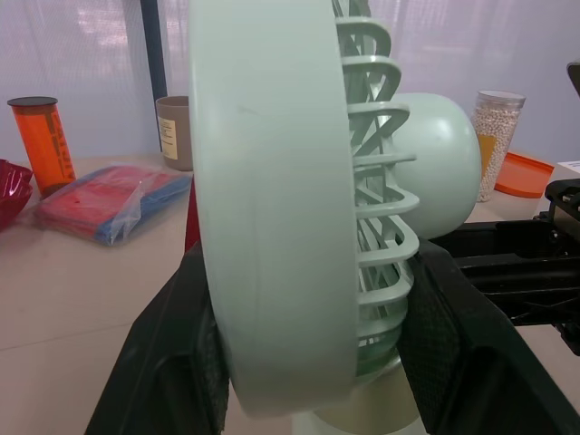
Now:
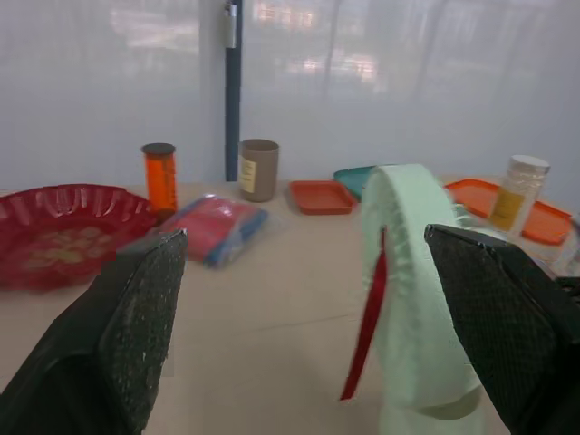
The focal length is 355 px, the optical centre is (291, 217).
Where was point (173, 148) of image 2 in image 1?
[55, 100]
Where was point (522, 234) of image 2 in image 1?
[497, 186]
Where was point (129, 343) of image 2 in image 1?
on the gripper
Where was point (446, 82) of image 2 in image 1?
[407, 28]
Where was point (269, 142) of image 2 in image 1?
hidden
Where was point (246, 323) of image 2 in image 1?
[131, 313]
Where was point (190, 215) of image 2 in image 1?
[85, 186]
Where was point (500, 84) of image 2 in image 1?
[468, 30]
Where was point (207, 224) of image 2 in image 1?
[105, 194]
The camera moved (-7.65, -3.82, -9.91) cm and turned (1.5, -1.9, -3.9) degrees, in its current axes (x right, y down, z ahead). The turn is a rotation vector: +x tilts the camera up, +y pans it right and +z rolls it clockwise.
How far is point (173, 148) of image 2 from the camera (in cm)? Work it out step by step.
Match in image 1: (55, 100)
Lens distortion: small
With the camera's turn undone = (55, 100) rotated by (-1.5, 1.9, 3.9) degrees = (81, 98)
Parallax in x = 81 - 173 = -92 px
Pixels from centre = 81 - 291 = -210 px
Depth = (focal length * move right - pixels from centre * move ahead) / parallax = (355 * (-7.65) - (-210) * (-9.91)) / (-92) = (-2715.75 - 2081.1) / (-92) = -4796.85 / (-92) = 52.1 cm
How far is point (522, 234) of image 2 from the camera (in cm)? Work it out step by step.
Match in image 1: (497, 186)
Lens distortion: small
With the camera's turn undone = (497, 186) rotated by (-1.5, 1.9, 3.9) degrees = (514, 210)
Parallax in y = 210 - 234 = -24 px
Pixels from centre = 210 - 217 = -7 px
Depth = (focal length * move down - pixels from centre * move ahead) / parallax = (355 * (-3.82) - (-7) * (-9.91)) / (-24) = (-1356.1 - 69.37) / (-24) = -1425.47 / (-24) = 59.4 cm
